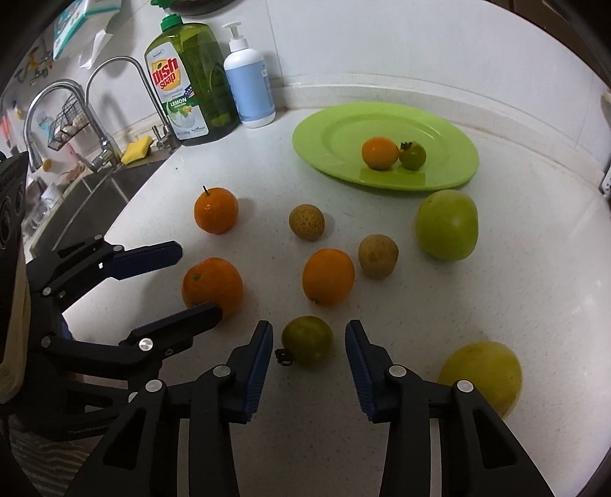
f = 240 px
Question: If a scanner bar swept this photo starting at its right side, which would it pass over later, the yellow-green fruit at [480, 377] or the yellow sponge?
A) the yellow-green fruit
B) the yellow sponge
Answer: B

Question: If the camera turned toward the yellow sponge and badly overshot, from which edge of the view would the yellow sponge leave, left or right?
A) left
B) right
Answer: B

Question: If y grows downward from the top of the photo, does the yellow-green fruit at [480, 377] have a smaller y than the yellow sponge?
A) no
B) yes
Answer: A

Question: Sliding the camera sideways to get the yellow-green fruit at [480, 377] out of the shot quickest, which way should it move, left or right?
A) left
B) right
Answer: A

